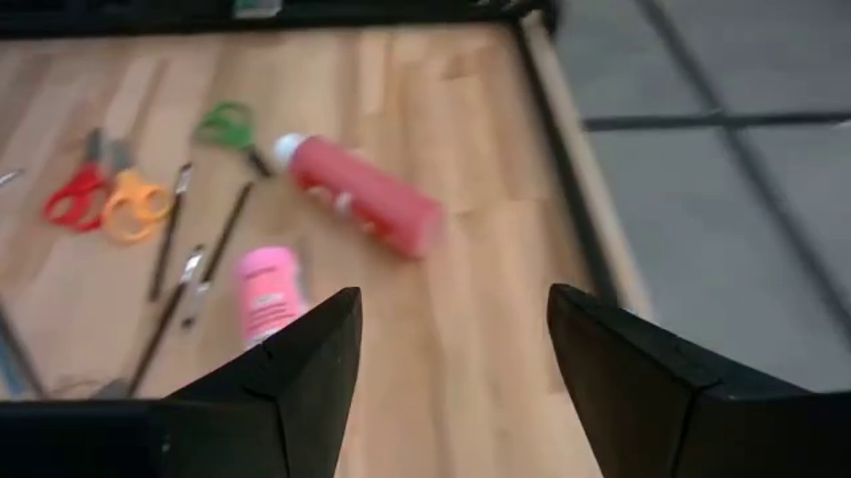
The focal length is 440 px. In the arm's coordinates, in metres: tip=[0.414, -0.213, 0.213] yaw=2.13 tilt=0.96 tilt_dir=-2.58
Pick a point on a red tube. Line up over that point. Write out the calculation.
Red tube: pixel (359, 193)
Going straight down, the gripper lands at: (442, 452)
Gap right in the picture ≈ -0.064 m
Gap up in the picture ≈ 0.185 m
Picture right, in the arm's axes = (cos(yaw), sin(yaw)) = (cos(2.13), sin(2.13)) = (-0.531, 0.848)
Picture up, in the arm's axes = (-sin(yaw), cos(yaw)) = (-0.848, -0.531)
Move = gap right · picture right + gap up · picture up = -0.064 · (-0.531, 0.848) + 0.185 · (-0.848, -0.531) = (-0.123, -0.153) m
New position = tip + move = (0.414, -0.213) + (-0.123, -0.153) = (0.291, -0.366) m
Distance to move = √((-0.123)² + (-0.153)²) = 0.196 m
Lined up to begin with (within 0.02 m)? 0.196 ≥ 0.02, so no
